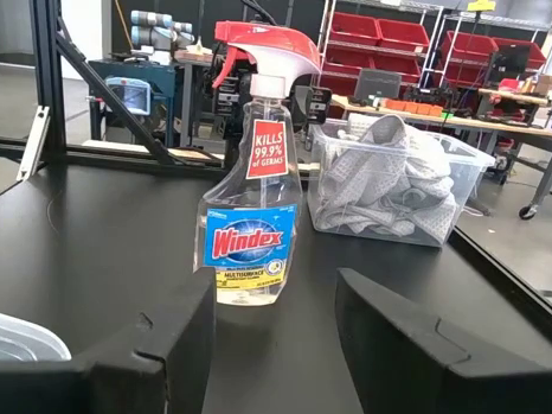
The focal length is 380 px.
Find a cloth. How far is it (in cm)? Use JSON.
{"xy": [386, 182], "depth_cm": 55.6}
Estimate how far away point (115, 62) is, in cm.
278.0
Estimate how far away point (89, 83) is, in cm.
69.8
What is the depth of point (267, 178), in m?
0.35
